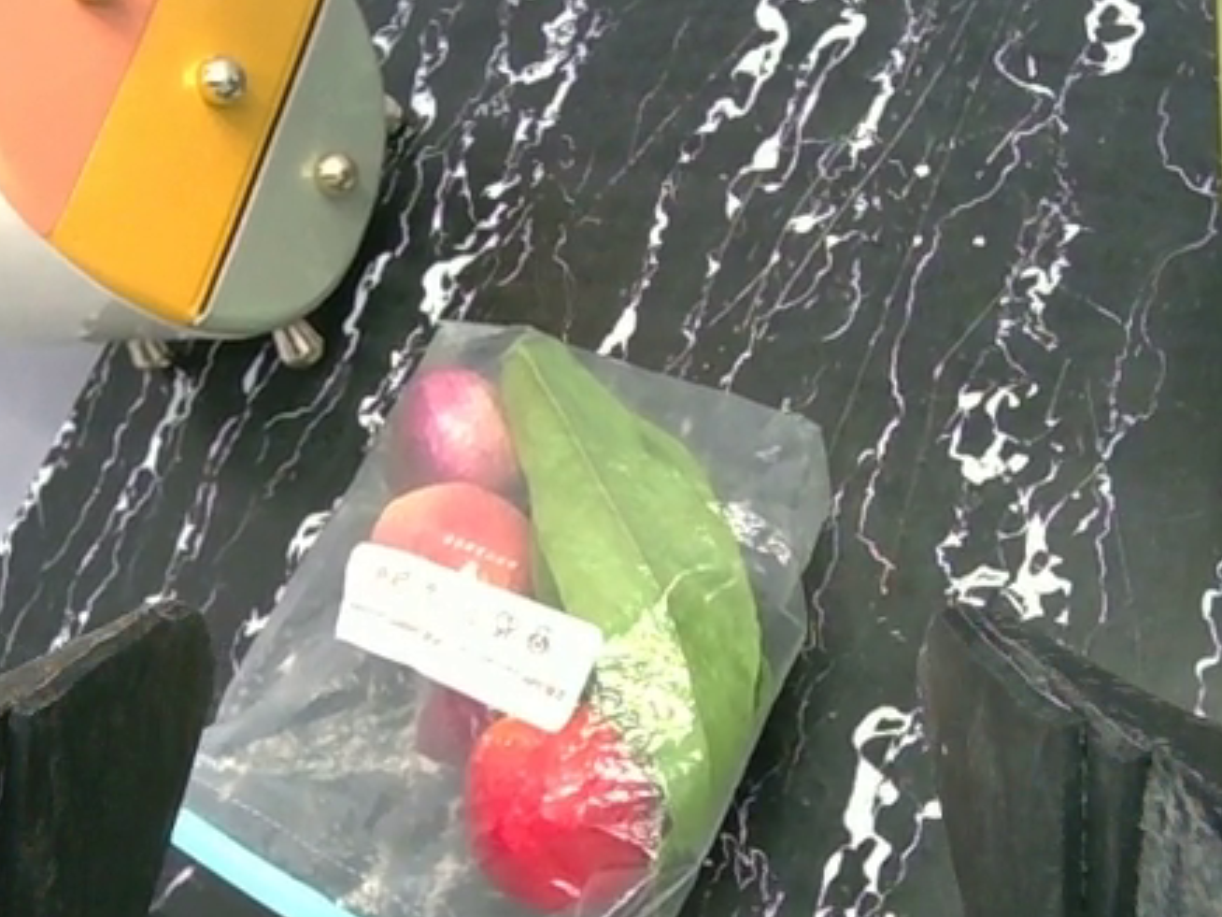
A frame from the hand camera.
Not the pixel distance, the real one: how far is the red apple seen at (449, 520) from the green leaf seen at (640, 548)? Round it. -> Just about 8 cm.
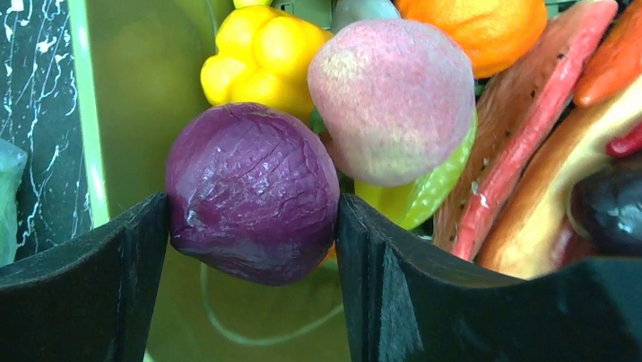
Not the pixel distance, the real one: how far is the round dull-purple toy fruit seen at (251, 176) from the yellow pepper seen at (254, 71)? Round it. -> Just about 8 cm.
